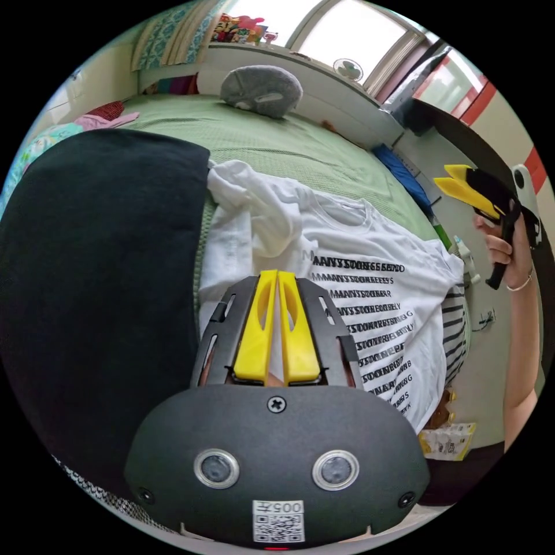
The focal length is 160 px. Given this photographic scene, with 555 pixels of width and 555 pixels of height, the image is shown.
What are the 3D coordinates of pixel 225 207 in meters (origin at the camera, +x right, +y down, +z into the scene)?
(-0.078, -0.102, 0.205)

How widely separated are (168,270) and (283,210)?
161 mm

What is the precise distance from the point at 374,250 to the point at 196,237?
374 mm

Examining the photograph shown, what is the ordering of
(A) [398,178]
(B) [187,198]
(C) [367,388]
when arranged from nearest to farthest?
(B) [187,198] < (C) [367,388] < (A) [398,178]

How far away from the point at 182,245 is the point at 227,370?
0.120 m

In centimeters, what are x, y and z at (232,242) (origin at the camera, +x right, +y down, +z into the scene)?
(-6.4, -5.0, 20.3)

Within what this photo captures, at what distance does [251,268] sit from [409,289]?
0.416 m

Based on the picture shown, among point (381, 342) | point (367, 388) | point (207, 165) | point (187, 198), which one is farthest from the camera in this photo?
point (381, 342)

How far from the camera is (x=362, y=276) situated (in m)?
0.325

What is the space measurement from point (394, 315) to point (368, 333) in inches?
4.08

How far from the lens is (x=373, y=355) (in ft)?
0.864

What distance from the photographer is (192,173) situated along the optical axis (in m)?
0.153

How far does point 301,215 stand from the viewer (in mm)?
309

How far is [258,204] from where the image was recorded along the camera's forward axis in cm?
21.9

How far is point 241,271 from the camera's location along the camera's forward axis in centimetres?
19.0

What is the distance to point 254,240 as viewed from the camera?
220mm

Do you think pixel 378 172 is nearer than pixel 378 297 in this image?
No

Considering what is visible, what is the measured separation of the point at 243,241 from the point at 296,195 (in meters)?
0.183

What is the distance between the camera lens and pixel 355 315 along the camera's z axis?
0.278 m

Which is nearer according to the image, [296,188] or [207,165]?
[207,165]

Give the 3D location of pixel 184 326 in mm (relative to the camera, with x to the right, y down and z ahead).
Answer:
(-78, 37, 115)

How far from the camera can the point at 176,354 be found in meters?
0.102

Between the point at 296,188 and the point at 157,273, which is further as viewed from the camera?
the point at 296,188
